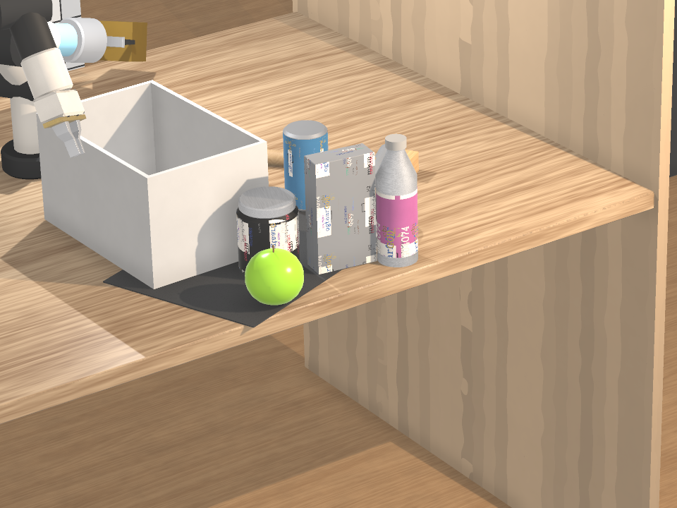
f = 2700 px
The box at [340, 208] less wide than 0.6 feet? (Y/N)
Answer: Y.
Let me know whether the bottle exceeds 0.09 feet in width. (Y/N)
Answer: Y.
Estimate how far from the lens the block at [128, 34] is. I need it in feet. Round it. Digits only.
Answer: 14
